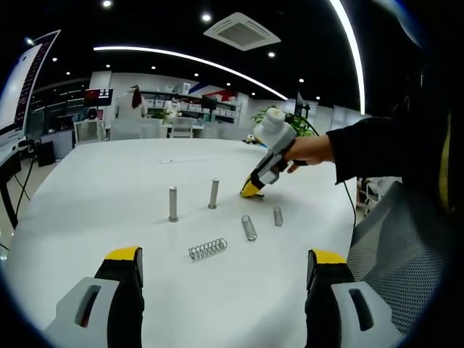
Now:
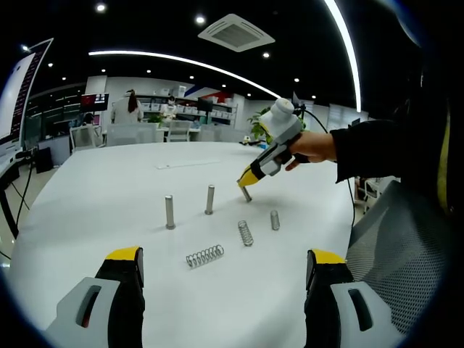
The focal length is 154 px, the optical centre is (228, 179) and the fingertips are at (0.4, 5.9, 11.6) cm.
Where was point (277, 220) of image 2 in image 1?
[280, 217]
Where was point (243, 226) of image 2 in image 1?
[246, 221]
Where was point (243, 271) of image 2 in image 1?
[246, 265]
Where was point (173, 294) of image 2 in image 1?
[175, 288]
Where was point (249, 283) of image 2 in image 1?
[251, 278]
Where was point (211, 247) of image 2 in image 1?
[214, 240]
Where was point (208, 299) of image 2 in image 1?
[210, 293]
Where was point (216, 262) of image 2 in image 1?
[218, 256]
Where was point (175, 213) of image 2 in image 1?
[178, 206]
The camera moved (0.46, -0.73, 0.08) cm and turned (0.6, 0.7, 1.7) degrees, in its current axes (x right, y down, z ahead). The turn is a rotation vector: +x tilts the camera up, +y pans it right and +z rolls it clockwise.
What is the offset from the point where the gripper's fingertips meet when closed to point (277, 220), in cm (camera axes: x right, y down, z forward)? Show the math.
In image 1: (280, 217)
Lens distortion: small
Without the rotation = (280, 217) rotated by (-0.6, -0.7, -1.7) degrees = (279, 217)
Shift in y = 217 - 220 = -3 px, too small to triangulate
Depth ≈ 28.7 cm
Right of the camera ≈ 9.7 cm
Down from the camera ≈ 8.2 cm
From the fingertips = (right, down, depth) - fingertips = (9.7, 8.2, 28.7) - (0.4, 5.9, 11.6) = (9.3, 2.3, 17.1) cm
If I closed now, would that point be between the fingertips? no
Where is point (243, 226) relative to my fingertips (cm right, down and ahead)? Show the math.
In image 1: (246, 221)
Lens distortion: small
Without the rotation = (246, 221) rotated by (-0.6, -0.7, -1.7) degrees = (245, 222)
Shift in y = 222 - 226 = -4 px, too small to triangulate
Depth ≈ 25.6 cm
Right of the camera ≈ 2.5 cm
Down from the camera ≈ 8.1 cm
From the fingertips = (right, down, depth) - fingertips = (2.5, 8.1, 25.6) - (0.4, 5.9, 11.6) = (2.1, 2.2, 14.0) cm
If I closed now, would that point be between the fingertips? no
